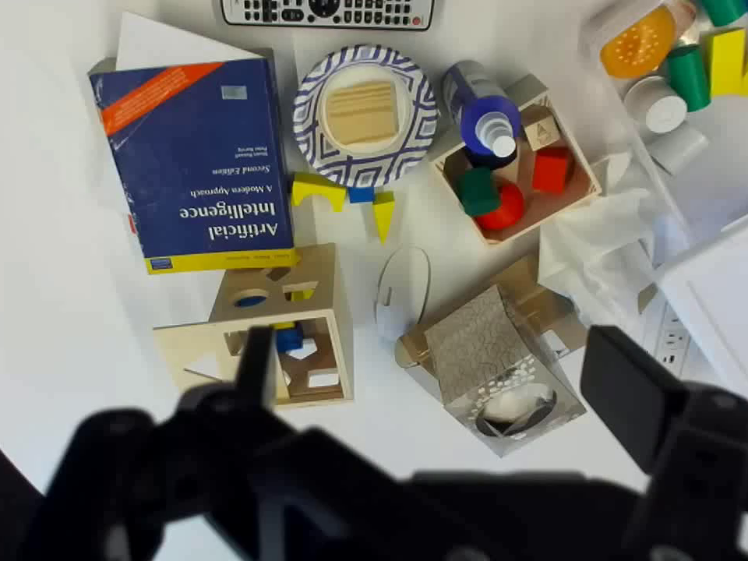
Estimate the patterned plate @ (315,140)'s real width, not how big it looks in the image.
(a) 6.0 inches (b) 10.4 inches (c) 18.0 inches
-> (a)
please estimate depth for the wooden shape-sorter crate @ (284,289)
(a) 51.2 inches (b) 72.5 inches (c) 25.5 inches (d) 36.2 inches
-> (c)
